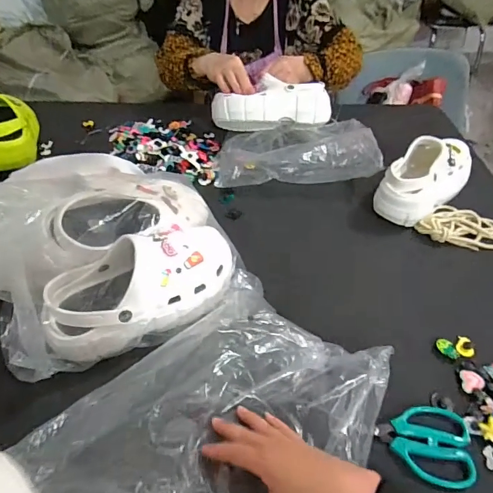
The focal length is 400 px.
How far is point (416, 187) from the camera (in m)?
0.704
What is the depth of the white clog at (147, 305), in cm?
53.4
